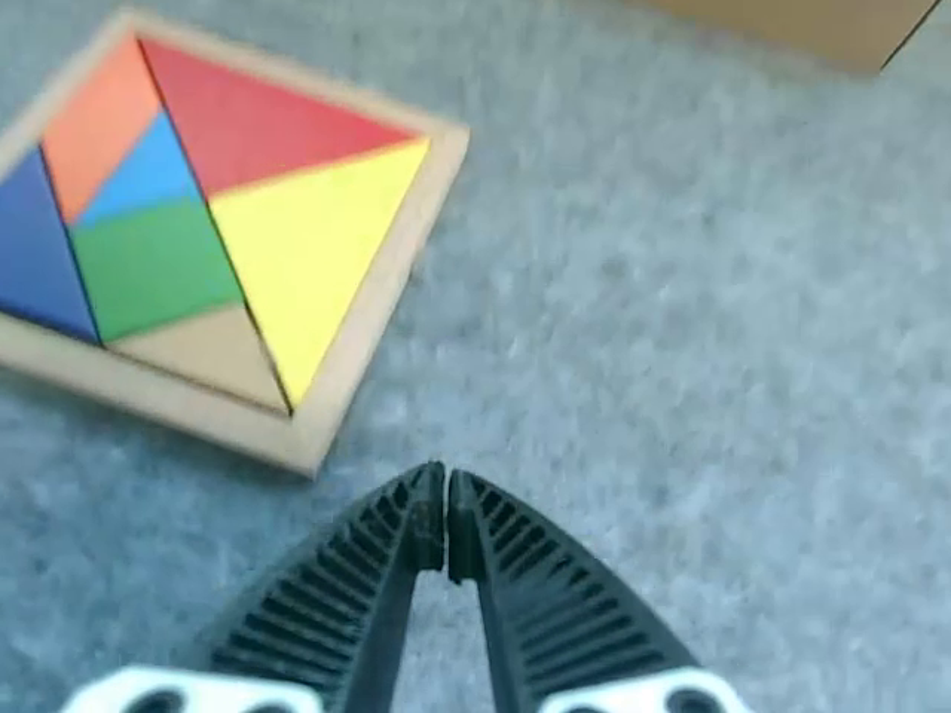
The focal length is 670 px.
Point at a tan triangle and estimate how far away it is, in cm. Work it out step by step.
Pixel: (213, 348)
Edges: (196, 381), (222, 309)
Size in the image = √((222 - 196)² + (381 - 309)²) = 77 px
Real size ≈ 2.0 cm
Distance = focal length × real size / size in the image = 670 × 2.0 / 77 = 17.4 cm
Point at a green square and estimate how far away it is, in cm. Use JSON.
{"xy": [153, 263], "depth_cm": 17.7}
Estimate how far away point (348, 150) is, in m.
0.204
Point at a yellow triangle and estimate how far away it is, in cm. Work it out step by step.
Pixel: (305, 230)
Edges: (213, 199), (363, 274)
Size in the image = √((363 - 213)² + (274 - 199)²) = 168 px
Real size ≈ 4.7 cm
Distance = focal length × real size / size in the image = 670 × 4.7 / 168 = 18.7 cm
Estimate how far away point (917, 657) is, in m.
0.173
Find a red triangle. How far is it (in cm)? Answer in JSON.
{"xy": [245, 129], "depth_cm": 20.1}
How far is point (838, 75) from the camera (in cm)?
27.2
